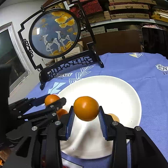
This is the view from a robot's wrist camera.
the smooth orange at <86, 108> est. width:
3.5 cm
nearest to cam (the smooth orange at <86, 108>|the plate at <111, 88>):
The smooth orange
